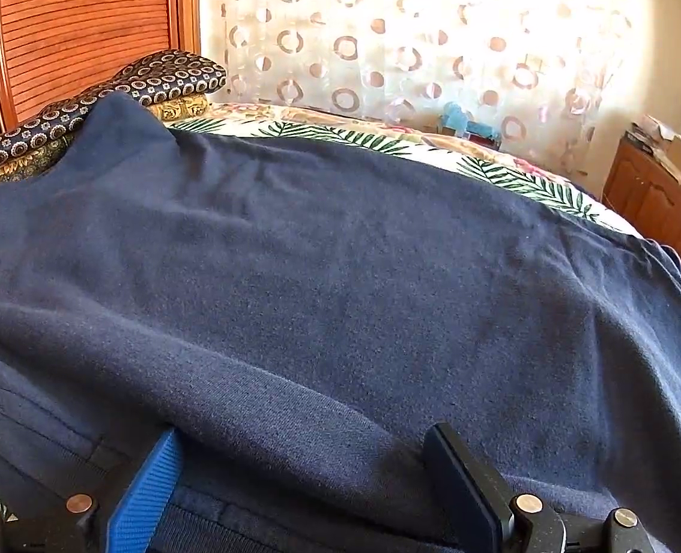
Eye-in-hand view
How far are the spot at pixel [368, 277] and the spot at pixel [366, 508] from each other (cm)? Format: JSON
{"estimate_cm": 11.6}

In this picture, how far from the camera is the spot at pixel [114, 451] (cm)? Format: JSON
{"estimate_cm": 9.9}

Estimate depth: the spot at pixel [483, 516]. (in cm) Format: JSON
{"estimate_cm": 6.6}

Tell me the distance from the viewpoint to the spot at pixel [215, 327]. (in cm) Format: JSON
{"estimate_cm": 15.5}

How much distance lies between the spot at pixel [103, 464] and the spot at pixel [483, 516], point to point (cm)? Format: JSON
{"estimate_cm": 11.6}

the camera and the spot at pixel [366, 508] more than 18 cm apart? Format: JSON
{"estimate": false}

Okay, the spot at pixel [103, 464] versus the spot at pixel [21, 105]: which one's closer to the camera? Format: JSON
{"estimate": "spot at pixel [103, 464]"}

